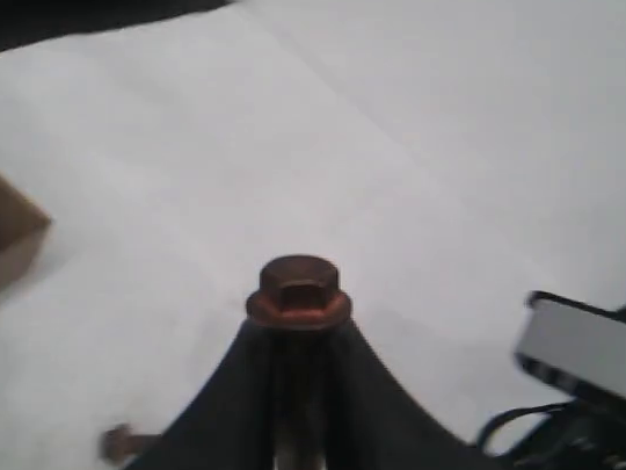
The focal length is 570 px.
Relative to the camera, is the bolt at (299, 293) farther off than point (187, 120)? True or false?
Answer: false
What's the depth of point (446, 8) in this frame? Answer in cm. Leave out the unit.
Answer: 56.1
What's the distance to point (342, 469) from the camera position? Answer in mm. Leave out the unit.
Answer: 93
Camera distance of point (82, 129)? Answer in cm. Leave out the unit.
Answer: 44.4
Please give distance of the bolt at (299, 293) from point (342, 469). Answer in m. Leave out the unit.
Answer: 0.029
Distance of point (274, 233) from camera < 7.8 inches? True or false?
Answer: false
